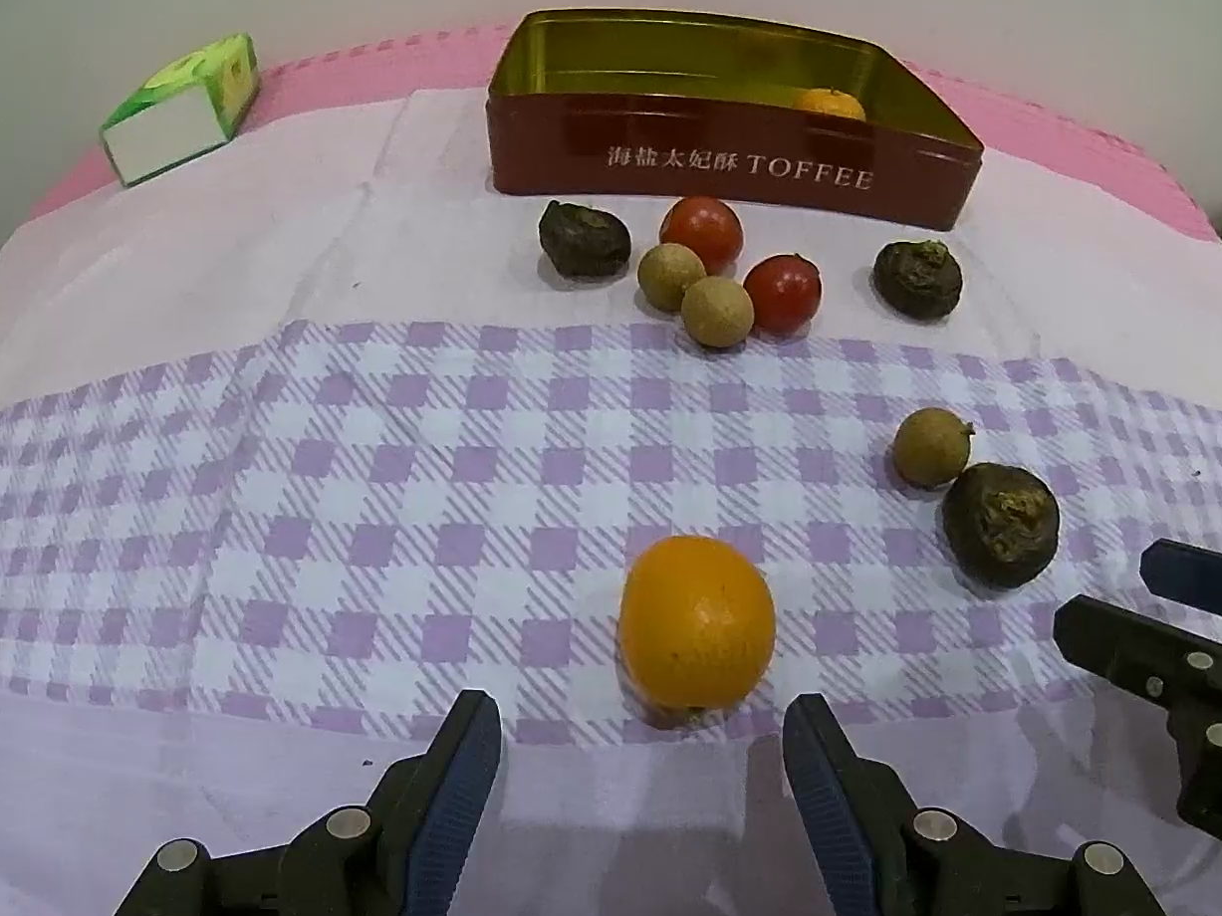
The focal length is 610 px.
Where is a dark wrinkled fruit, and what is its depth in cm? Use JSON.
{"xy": [1000, 523], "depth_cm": 15.0}
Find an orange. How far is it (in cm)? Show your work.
Location: (696, 634)
Edges: (672, 537), (717, 710)
Size in the image = sqrt((717 - 672)^2 + (710 - 537)^2) = 179 px
Physical size ≈ 3.9 cm
Depth = focal length * physical size / size in the image = 610 * 3.9 / 179 = 13.3 cm
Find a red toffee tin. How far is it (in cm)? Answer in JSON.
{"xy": [736, 169], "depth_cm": 22.9}
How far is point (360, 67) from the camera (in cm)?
33.4
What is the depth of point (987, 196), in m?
0.279
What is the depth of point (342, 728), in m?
0.132
